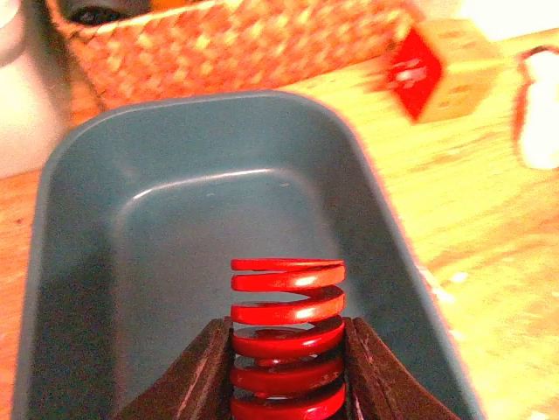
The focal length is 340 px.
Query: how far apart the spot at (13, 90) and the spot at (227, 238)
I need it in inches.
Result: Around 5.4 inches
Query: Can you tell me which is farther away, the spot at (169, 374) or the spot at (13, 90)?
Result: The spot at (13, 90)
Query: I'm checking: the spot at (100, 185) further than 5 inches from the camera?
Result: Yes
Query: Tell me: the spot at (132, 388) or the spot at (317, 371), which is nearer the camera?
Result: The spot at (317, 371)
